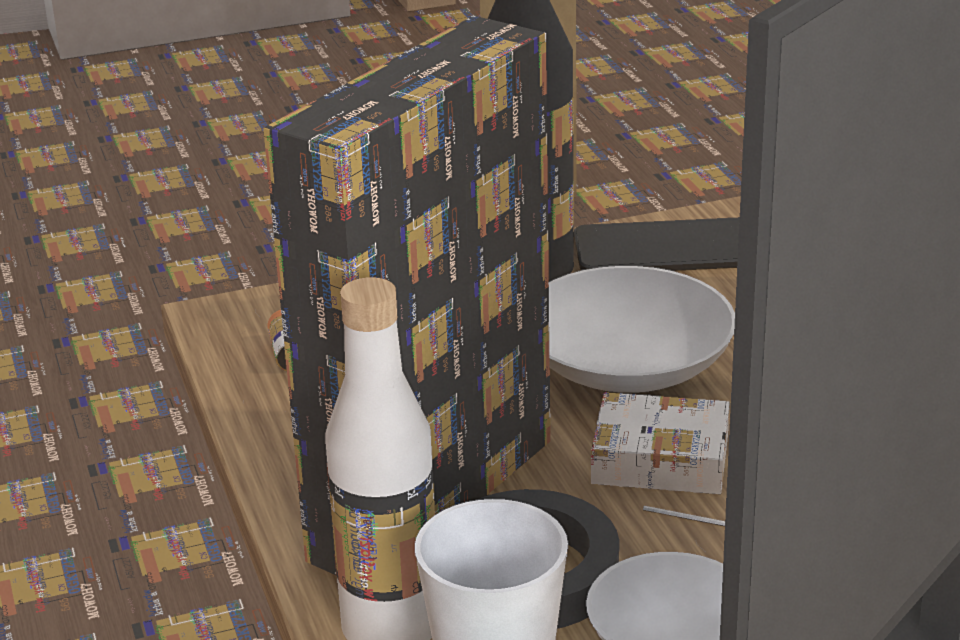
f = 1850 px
The depth of the phone at x=660, y=244 is 1.51m.
The box at x=434, y=226 appears at a camera distance of 1.09m.
The distance from the camera to the spot at x=903, y=426 comes out to 0.86m.
Measured in 3D, the distance from the phone at x=660, y=244 to the spot at x=957, y=569 is 0.52m.
The difference in camera distance, the spot at x=182, y=626 minus the spot at x=700, y=258, is 0.67m.
